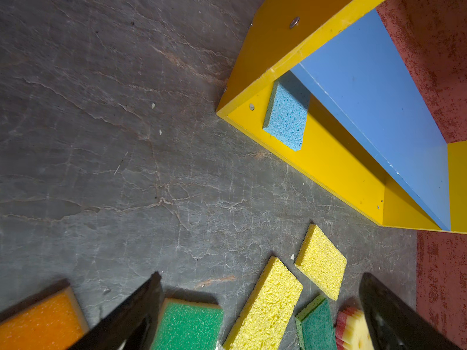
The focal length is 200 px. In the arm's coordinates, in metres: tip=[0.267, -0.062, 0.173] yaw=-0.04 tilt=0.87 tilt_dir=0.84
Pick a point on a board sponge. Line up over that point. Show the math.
Board sponge: at (258, 329)
Where the gripper would land: (169, 241)
Error right in the picture ≈ 0.113 m
Error up in the picture ≈ -0.113 m
Picture right, in the arm's axes = (cos(yaw), sin(yaw)) = (cos(-0.04), sin(-0.04)) = (0.999, -0.040)
Picture up, in the arm's axes = (-sin(yaw), cos(yaw)) = (0.040, 0.999)
Move = error right × picture right + error up × picture up = 0.113 × (0.999, -0.040) + (-0.113) × (0.040, 0.999) = (0.108, -0.117) m
Target = tip + move = (0.267, -0.062) + (0.108, -0.117) = (0.375, -0.179) m
Distance to move = √(0.108² + (-0.117)²) = 0.159 m
Already lined up (within 0.02 m)? 0.159 ≥ 0.02, so no
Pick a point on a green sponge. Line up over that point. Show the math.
Green sponge: at (315, 326)
Where the gripper would land: (169, 241)
Error right in the picture ≈ 0.227 m
Error up in the picture ≈ -0.143 m
Picture right, in the arm's axes = (cos(yaw), sin(yaw)) = (cos(-0.04), sin(-0.04)) = (0.999, -0.040)
Picture up, in the arm's axes = (-sin(yaw), cos(yaw)) = (0.040, 0.999)
Move = error right × picture right + error up × picture up = 0.227 × (0.999, -0.040) + (-0.143) × (0.040, 0.999) = (0.221, -0.152) m
Target = tip + move = (0.267, -0.062) + (0.221, -0.152) = (0.488, -0.214) m
Distance to move = √(0.221² + (-0.152)²) = 0.268 m
Already lined up (within 0.02 m)? 0.268 ≥ 0.02, so no
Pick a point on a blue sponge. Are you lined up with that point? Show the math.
Blue sponge: at (287, 109)
Where the gripper would land: (169, 241)
Error right in the picture ≈ 0.161 m
Error up in the picture ≈ 0.184 m
Picture right, in the arm's axes = (cos(yaw), sin(yaw)) = (cos(-0.04), sin(-0.04)) = (0.999, -0.040)
Picture up, in the arm's axes = (-sin(yaw), cos(yaw)) = (0.040, 0.999)
Move = error right × picture right + error up × picture up = 0.161 × (0.999, -0.040) + 0.184 × (0.040, 0.999) = (0.168, 0.177) m
Target = tip + move = (0.267, -0.062) + (0.168, 0.177) = (0.435, 0.115) m
Distance to move = √(0.168² + 0.177²) = 0.244 m
Lined up (within 0.02 m)? 0.244 ≥ 0.02, so no
